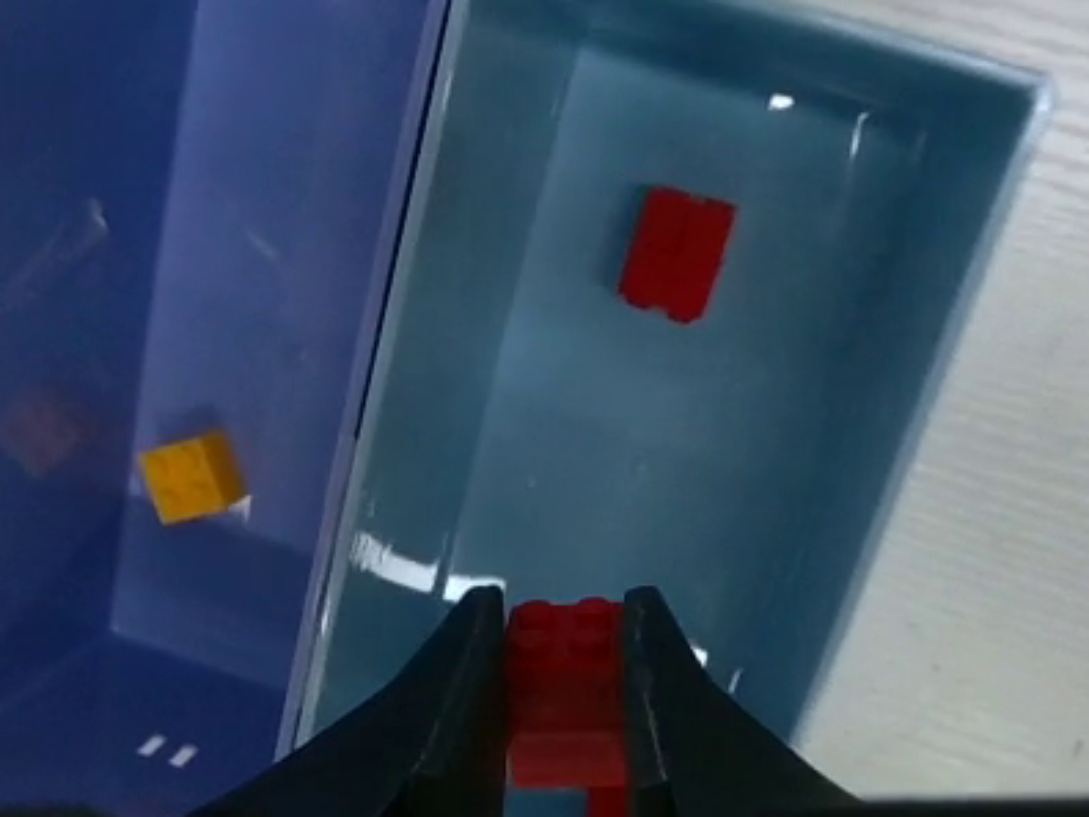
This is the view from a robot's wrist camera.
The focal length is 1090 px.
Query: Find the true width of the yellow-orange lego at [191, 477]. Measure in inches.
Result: 0.7 in
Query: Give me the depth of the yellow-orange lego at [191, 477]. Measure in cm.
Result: 22.6 cm
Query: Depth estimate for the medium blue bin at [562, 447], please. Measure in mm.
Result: 221 mm
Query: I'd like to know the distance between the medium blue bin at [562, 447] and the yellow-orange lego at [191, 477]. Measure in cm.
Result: 7.8 cm
